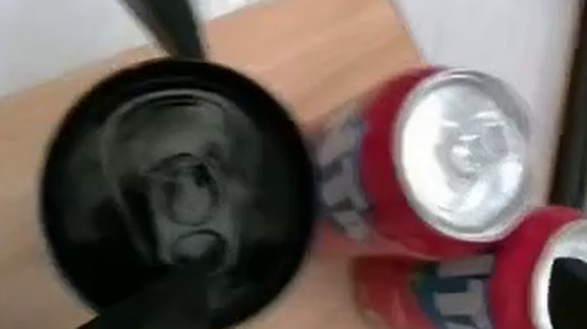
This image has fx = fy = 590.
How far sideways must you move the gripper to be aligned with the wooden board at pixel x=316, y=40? Left by 0.5 inches
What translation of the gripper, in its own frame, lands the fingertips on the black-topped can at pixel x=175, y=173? Left by 1.5 inches, then up by 0.8 inches, then forward by 0.5 inches
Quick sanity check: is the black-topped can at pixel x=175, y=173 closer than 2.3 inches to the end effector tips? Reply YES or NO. YES
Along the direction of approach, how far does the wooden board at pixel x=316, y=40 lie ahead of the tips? 8.2 inches
